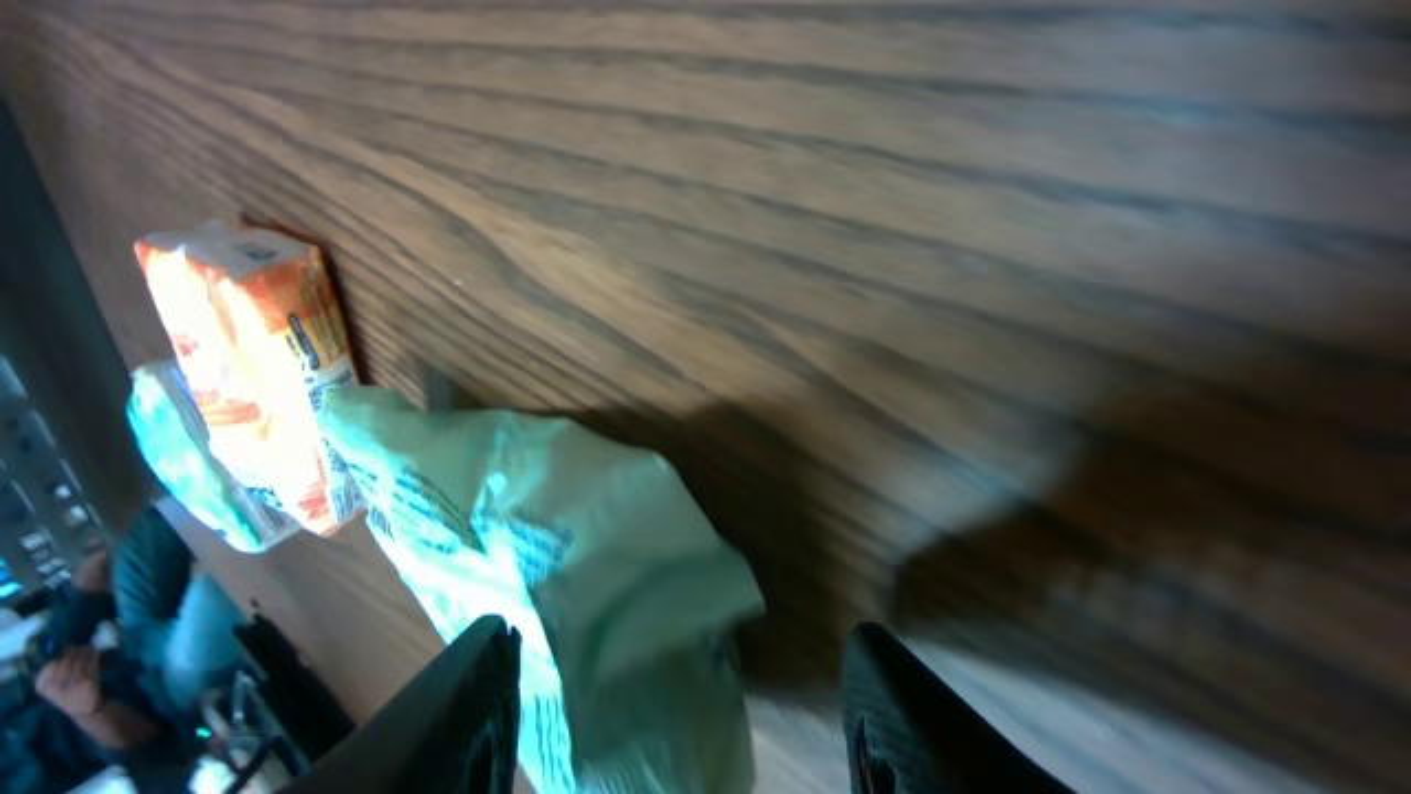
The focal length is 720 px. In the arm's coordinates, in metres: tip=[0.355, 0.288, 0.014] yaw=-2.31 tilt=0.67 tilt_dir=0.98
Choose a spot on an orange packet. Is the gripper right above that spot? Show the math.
Orange packet: pixel (237, 279)
Spot straight below the gripper: (788, 563)
Error right in the image ~ -0.132 m
Error up in the image ~ 0.022 m
Image right, in the arm's axes = (cos(yaw), sin(yaw)) = (cos(-2.31), sin(-2.31)) = (-0.674, -0.739)
Image up, in the arm's axes = (-sin(yaw), cos(yaw)) = (0.739, -0.674)
Move = error right * image right + error up * image up = -0.132 * (-0.674, -0.739) + 0.022 * (0.739, -0.674) = (0.105, 0.083) m
Target = tip + move = (0.355, 0.288) + (0.105, 0.083) = (0.460, 0.371) m
Length of the move = sqrt(0.105**2 + 0.083**2) = 0.134 m
Lined up (within 0.02 m)? 0.134 >= 0.02, so no
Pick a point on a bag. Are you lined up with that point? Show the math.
Bag: pixel (541, 528)
Spot straight below the gripper: (788, 563)
Error right in the image ~ -0.027 m
Error up in the image ~ 0.009 m
Image right, in the arm's axes = (cos(yaw), sin(yaw)) = (cos(-2.31), sin(-2.31)) = (-0.674, -0.739)
Image up, in the arm's axes = (-sin(yaw), cos(yaw)) = (0.739, -0.674)
Move = error right * image right + error up * image up = -0.027 * (-0.674, -0.739) + 0.009 * (0.739, -0.674) = (0.025, 0.014) m
Target = tip + move = (0.355, 0.288) + (0.025, 0.014) = (0.380, 0.302) m
Length of the move = sqrt(0.025**2 + 0.014**2) = 0.029 m
Lined up (within 0.02 m)? 0.029 >= 0.02, so no
